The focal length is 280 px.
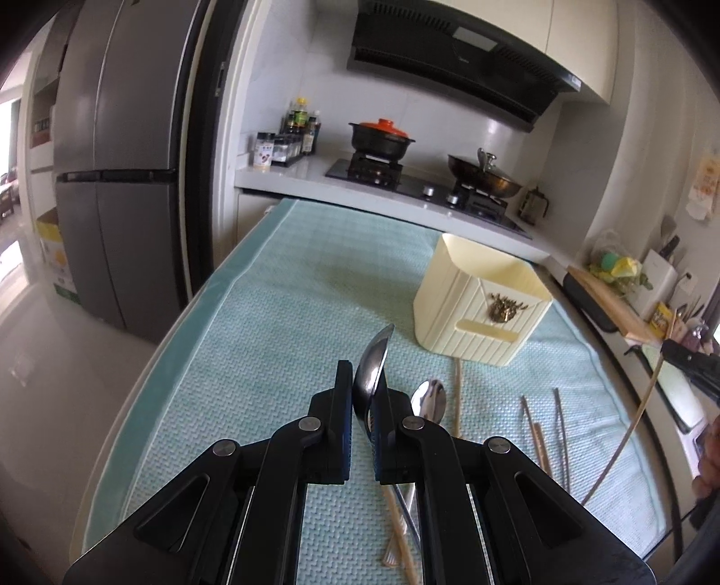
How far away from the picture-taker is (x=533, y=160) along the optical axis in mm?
1089

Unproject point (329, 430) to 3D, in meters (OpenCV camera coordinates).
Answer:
(-0.008, 0.039, 0.074)

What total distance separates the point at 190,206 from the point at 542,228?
1.434 m

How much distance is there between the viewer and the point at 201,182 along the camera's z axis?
0.624 metres

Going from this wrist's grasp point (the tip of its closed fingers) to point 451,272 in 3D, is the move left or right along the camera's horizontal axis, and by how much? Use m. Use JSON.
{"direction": "right", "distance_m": 0.108}

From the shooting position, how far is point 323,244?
54.3cm

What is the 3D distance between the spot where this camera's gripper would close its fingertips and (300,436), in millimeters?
64

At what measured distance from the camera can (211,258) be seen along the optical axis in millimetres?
758

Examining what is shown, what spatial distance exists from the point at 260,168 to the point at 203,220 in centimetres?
22.4

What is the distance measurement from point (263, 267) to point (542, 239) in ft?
3.461

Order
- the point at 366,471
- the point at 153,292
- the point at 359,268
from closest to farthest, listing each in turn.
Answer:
the point at 366,471, the point at 359,268, the point at 153,292

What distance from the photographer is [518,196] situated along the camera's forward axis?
119.1 centimetres

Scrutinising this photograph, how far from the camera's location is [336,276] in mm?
454

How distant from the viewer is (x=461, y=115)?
3.330ft

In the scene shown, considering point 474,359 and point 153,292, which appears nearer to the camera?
point 474,359

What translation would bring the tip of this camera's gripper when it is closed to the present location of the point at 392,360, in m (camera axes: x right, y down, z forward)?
(0.042, 0.042, 0.203)

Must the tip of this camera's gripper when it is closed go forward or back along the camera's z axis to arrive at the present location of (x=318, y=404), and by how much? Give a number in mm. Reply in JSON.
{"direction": "back", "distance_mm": 44}

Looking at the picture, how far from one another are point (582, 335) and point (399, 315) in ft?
1.668

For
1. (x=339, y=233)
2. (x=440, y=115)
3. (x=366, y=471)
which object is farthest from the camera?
(x=440, y=115)

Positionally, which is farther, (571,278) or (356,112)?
(356,112)

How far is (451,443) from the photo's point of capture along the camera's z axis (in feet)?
0.212

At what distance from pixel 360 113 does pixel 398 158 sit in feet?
1.205

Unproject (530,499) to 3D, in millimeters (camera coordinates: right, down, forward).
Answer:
(42, 49, 45)

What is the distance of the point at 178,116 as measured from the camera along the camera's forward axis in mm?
514

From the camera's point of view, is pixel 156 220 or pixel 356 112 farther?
pixel 356 112

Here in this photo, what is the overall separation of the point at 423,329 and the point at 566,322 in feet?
1.517

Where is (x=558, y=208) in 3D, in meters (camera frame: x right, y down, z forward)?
(0.916, -0.410, 0.982)
